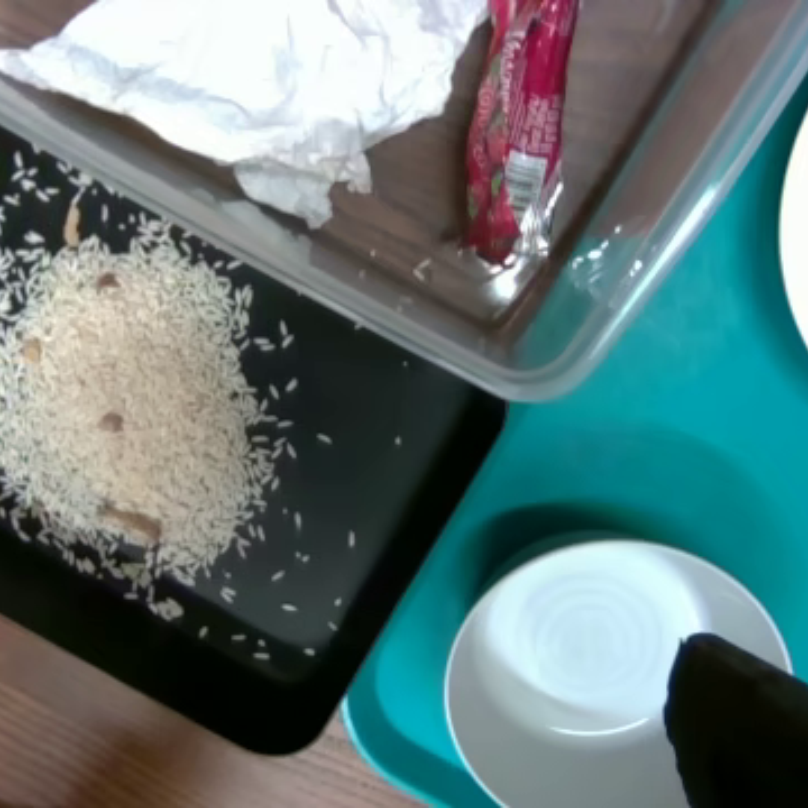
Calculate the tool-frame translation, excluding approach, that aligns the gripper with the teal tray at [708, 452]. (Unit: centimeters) right by 15.2 cm and down by 7.4 cm
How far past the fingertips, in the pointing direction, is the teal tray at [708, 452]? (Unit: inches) 7.1 in
